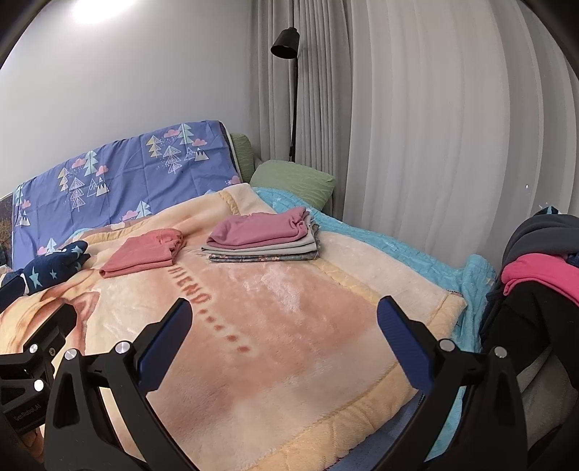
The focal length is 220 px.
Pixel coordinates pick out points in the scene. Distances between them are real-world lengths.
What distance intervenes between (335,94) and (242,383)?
102.9 centimetres

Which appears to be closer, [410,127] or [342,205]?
[410,127]

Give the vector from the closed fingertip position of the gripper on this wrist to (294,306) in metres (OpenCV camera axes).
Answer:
(0.008, 0.060, 0.155)

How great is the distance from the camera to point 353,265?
0.372m

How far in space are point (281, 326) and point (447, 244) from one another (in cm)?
65.8

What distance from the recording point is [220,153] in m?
1.162

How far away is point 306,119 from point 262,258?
35.77 inches

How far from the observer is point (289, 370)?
0.667ft

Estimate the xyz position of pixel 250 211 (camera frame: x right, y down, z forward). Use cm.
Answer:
(-12.2, -7.4, 72.0)

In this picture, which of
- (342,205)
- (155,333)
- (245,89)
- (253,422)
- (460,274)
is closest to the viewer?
(155,333)

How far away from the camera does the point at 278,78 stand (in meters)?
1.080

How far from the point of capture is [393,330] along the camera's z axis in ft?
0.282

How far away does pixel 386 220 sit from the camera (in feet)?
2.713

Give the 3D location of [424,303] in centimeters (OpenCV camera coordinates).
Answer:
(21.9, 11.0, 29.1)

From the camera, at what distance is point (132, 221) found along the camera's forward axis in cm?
71.1

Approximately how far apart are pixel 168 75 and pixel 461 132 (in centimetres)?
159.3

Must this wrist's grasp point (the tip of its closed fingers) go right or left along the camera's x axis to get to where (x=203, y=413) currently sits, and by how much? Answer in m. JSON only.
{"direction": "left", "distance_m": 0.084}

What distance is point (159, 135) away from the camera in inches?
39.77

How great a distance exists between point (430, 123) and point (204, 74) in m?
1.411

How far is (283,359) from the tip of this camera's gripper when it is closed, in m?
0.131

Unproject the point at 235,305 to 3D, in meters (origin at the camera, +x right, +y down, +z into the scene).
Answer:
(-0.069, 0.096, 0.278)

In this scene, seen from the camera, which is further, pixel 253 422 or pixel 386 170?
pixel 386 170

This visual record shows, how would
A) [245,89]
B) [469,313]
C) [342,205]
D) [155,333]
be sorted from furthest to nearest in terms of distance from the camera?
[245,89]
[342,205]
[469,313]
[155,333]

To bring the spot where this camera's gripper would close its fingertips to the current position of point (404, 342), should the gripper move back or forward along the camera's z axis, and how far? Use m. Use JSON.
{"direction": "back", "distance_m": 0.054}

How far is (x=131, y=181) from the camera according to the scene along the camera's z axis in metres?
0.926

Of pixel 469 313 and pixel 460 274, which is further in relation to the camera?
pixel 460 274

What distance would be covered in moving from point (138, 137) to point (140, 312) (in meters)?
1.139
